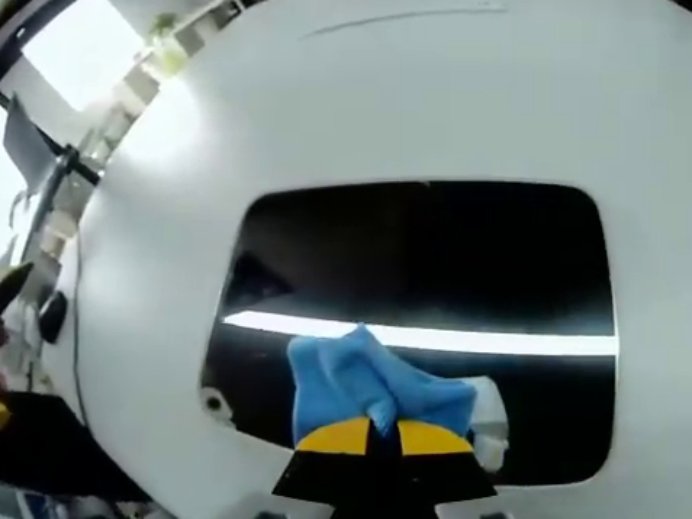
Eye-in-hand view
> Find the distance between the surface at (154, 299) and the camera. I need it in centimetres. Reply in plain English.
Along the camera's viewing axis, the surface at (154, 299) is 23 cm out.
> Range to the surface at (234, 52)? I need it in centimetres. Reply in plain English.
In this image, the depth of the surface at (234, 52) is roughly 48 cm.
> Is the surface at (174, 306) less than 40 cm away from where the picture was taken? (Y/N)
Y
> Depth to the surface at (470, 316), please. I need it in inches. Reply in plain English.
From the lens, the surface at (470, 316) is about 5 in away.
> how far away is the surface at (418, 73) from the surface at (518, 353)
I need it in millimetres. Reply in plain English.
The surface at (518, 353) and the surface at (418, 73) are 245 mm apart.
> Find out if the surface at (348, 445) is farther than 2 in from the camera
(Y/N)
Y
